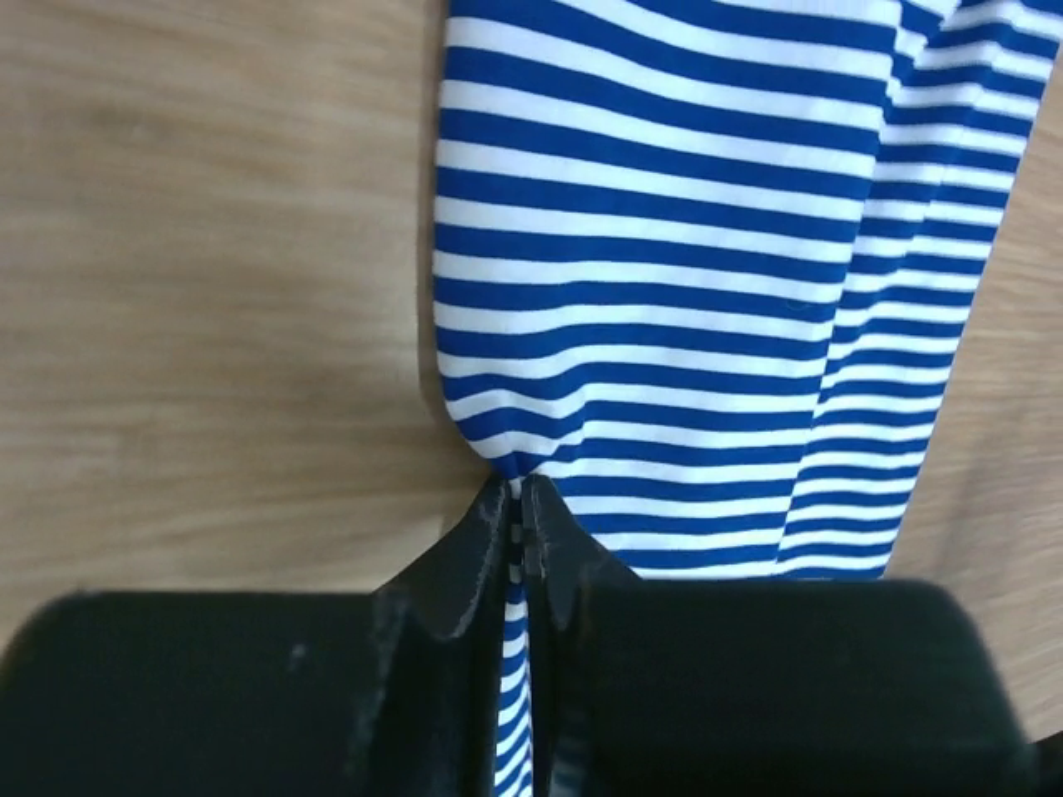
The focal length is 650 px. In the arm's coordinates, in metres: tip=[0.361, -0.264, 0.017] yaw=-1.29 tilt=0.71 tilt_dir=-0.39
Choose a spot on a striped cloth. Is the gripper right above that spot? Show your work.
Striped cloth: at (718, 211)
Spot straight below the gripper: (514, 478)
Error right in the picture ~ 0.050 m
Error up in the picture ~ 0.059 m
Picture right, in the arm's axes = (cos(yaw), sin(yaw)) = (cos(-1.29), sin(-1.29)) = (0.277, -0.961)
Picture up, in the arm's axes = (-sin(yaw), cos(yaw)) = (0.961, 0.277)
Move = error right * picture right + error up * picture up = 0.050 * (0.277, -0.961) + 0.059 * (0.961, 0.277) = (0.071, -0.032) m
Goal = tip + move = (0.361, -0.264) + (0.071, -0.032) = (0.432, -0.296) m
Distance to move = sqrt(0.071**2 + (-0.032)**2) = 0.078 m
Lined up (within 0.02 m)? 0.078 >= 0.02, so no
